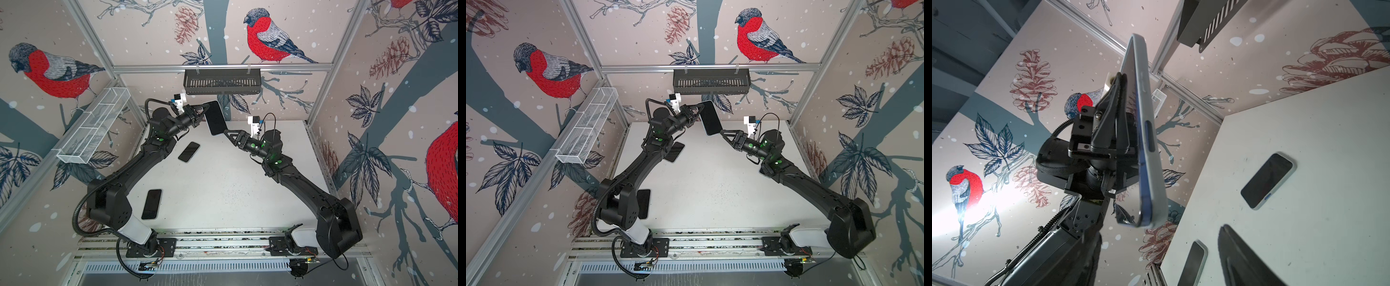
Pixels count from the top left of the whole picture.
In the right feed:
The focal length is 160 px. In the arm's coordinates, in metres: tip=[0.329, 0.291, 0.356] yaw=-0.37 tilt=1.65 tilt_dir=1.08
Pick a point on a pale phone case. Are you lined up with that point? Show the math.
Pale phone case: at (1153, 138)
Spot straight below the gripper: (1158, 232)
Gap right in the picture ≈ 0.035 m, after correcting for the viewing angle (in raw pixels, the point is left of the landing spot)
Gap up in the picture ≈ 0.030 m
Picture right, in the arm's axes = (cos(yaw), sin(yaw)) = (cos(-0.37), sin(-0.37)) = (0.932, -0.362)
Picture up, in the arm's axes = (-sin(yaw), cos(yaw)) = (0.362, 0.932)
Move = gap right × picture right + gap up × picture up = 0.035 × (0.932, -0.362) + 0.030 × (0.362, 0.932) = (0.043, 0.015) m
Goal = tip + move = (0.329, 0.291) + (0.043, 0.015) = (0.372, 0.306) m
Distance to move = √(0.043² + 0.015²) = 0.046 m
Lined up (within 0.02 m)? 0.046 ≥ 0.02, so no
